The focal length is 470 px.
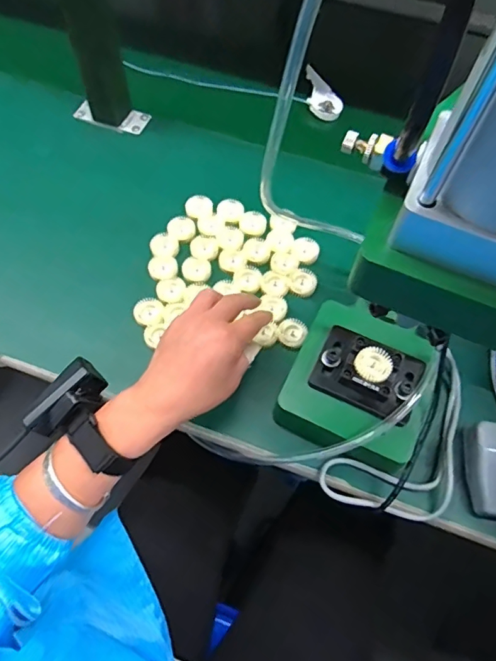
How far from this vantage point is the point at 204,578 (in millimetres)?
630

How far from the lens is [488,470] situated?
1.384 ft

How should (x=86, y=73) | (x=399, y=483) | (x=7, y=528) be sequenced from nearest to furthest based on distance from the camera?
1. (x=7, y=528)
2. (x=399, y=483)
3. (x=86, y=73)

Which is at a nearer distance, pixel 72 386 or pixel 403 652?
pixel 72 386

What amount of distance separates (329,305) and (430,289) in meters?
0.237

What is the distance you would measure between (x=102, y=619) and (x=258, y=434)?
0.866ft

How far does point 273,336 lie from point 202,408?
136 millimetres

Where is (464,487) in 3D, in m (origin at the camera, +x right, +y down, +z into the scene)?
(0.200, 0.145, 0.433)

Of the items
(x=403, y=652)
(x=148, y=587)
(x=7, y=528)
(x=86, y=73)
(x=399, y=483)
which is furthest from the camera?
(x=403, y=652)

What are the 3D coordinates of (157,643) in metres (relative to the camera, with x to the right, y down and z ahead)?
(-0.092, 0.315, 0.474)

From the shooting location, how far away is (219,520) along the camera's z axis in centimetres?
66.1

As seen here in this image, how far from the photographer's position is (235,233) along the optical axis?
55.3cm

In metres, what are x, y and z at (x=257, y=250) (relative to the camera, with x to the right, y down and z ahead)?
(0.011, -0.092, 0.546)

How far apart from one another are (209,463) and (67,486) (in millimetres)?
329

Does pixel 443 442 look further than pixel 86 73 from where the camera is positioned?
No

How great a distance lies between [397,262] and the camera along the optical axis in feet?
0.764

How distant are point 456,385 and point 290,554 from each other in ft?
1.025

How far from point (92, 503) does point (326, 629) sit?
33.6 cm

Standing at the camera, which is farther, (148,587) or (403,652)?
(403,652)

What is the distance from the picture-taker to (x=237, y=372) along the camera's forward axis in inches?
16.46

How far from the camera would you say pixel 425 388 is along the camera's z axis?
1.428ft

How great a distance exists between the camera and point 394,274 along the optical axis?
0.770 feet

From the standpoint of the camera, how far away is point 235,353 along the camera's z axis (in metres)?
0.394
